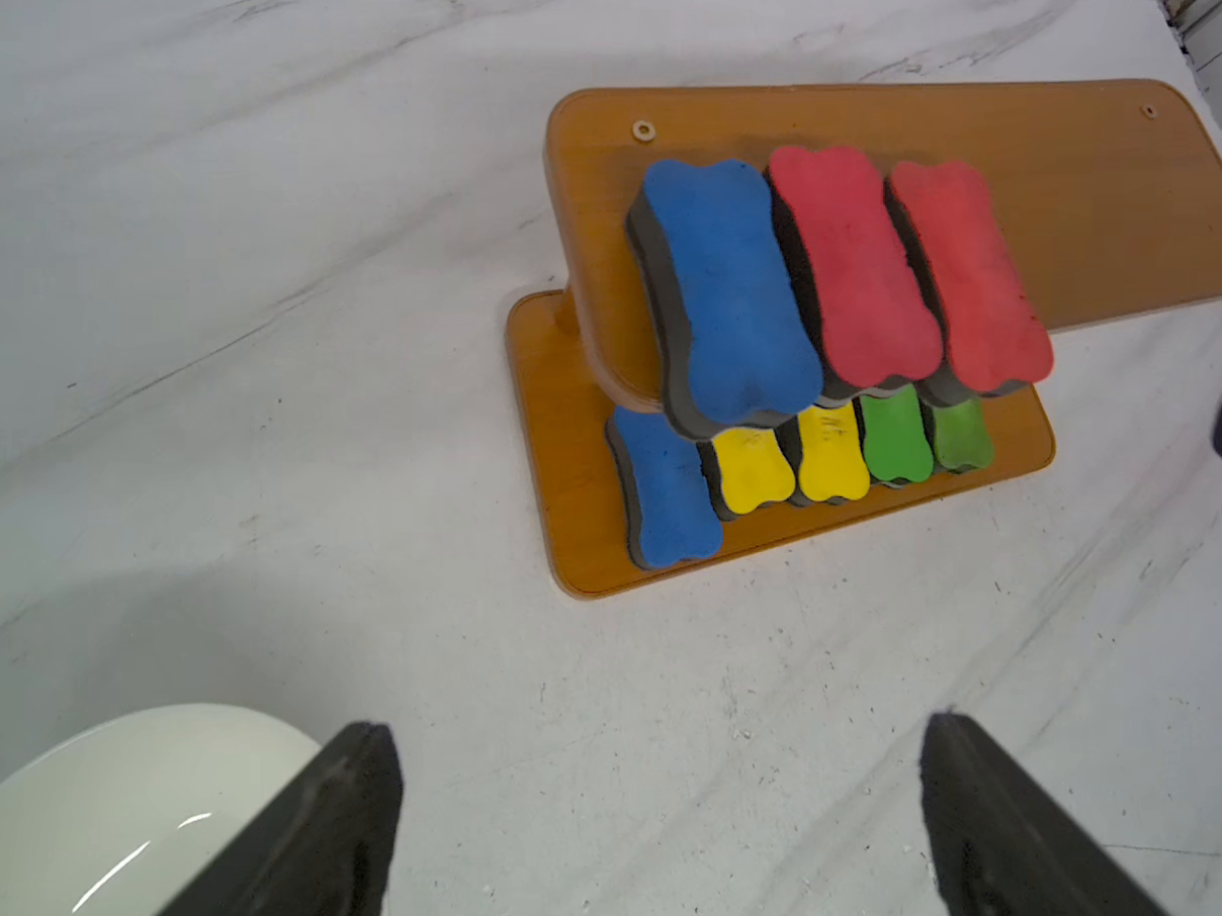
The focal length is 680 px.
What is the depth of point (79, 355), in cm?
27.2
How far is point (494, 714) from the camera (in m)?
0.27
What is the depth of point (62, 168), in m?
0.29
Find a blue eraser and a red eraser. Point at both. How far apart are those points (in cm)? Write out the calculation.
Blue eraser: at (670, 501), depth ~ 29.0 cm
Red eraser: at (993, 334), depth ~ 19.4 cm
Offset across the image ~ 10.8 cm
Depth offset = 29.0 - 19.4 = 9.6 cm
Total distance = sqrt(offset across the image**2 + depth offset**2) = sqrt(10.8**2 + 9.6**2) = 14.4 cm
